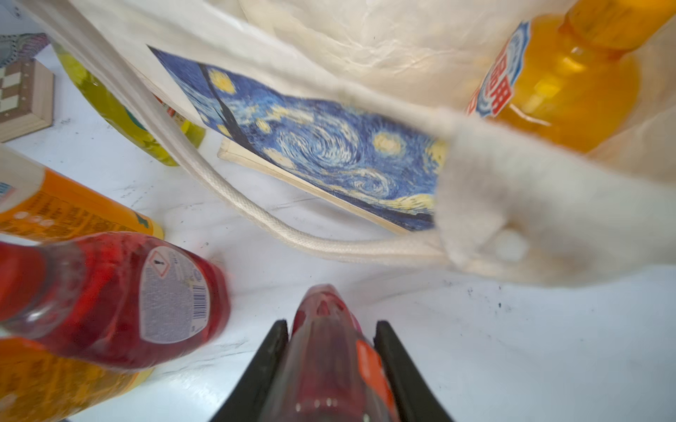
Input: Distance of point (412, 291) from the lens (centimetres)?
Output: ~26.9 cm
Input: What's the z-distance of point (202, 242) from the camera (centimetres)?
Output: ~29.6 cm
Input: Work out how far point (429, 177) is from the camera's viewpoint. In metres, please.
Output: ~0.159 m
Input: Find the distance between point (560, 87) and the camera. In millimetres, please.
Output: ~125 mm
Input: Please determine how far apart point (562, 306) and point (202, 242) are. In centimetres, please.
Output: ~42.1 cm
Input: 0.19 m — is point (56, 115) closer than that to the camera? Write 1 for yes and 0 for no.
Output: 0
